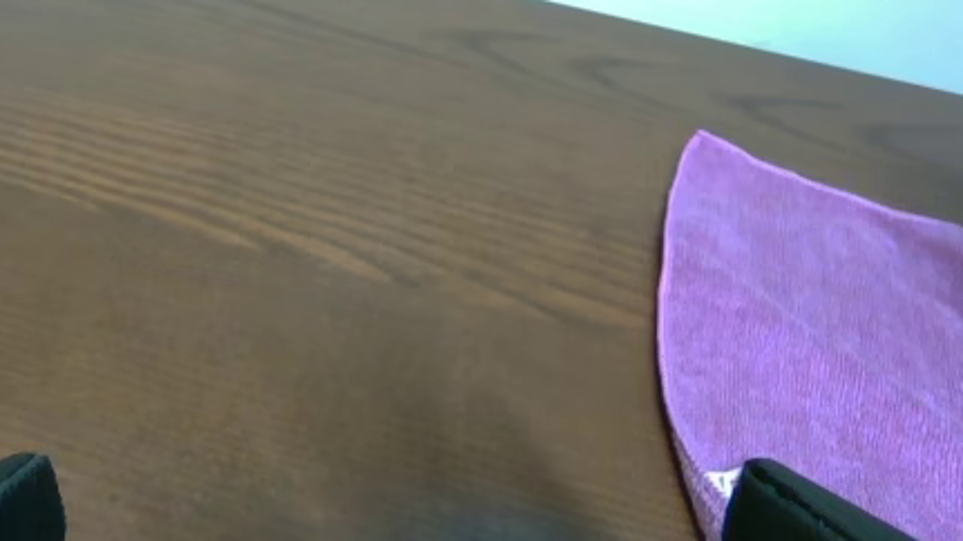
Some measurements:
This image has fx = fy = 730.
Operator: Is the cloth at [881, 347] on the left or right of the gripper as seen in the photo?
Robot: Right!
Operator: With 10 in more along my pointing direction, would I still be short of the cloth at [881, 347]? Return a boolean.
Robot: False
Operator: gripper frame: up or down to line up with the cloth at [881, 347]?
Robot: Down
